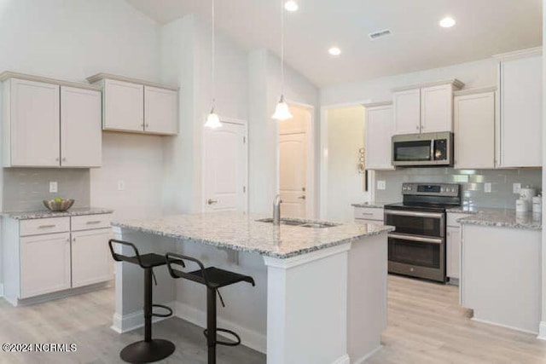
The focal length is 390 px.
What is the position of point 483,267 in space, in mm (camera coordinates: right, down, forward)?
(1772, 719, 3295)

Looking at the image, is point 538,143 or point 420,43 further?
point 420,43

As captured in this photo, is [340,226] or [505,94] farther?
[505,94]

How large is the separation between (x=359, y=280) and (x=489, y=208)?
2757mm

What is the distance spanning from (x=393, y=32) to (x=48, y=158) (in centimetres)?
391

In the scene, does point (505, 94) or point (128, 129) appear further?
point (128, 129)

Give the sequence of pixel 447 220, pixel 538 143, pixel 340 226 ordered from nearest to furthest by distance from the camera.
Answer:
pixel 340 226 → pixel 538 143 → pixel 447 220

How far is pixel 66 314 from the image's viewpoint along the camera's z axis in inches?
139

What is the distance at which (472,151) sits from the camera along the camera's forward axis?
445cm

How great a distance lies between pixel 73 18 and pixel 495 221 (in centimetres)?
482

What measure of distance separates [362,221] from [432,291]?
129 cm

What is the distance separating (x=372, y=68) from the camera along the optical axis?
5203 mm

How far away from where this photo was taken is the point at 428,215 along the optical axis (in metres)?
4.45

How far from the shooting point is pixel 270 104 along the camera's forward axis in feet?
17.3

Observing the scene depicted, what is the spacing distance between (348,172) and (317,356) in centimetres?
453

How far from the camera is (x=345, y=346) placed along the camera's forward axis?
2496 millimetres

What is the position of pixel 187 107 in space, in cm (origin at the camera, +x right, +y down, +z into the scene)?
(-106, -92, 482)

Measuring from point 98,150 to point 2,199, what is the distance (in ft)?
3.42

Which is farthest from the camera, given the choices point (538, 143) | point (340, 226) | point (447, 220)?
point (447, 220)

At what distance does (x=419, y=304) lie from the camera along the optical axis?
3.76m

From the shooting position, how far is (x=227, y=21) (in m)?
4.82

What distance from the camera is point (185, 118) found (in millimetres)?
4859

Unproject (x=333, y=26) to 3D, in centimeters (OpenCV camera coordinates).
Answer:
(69, -176, 444)
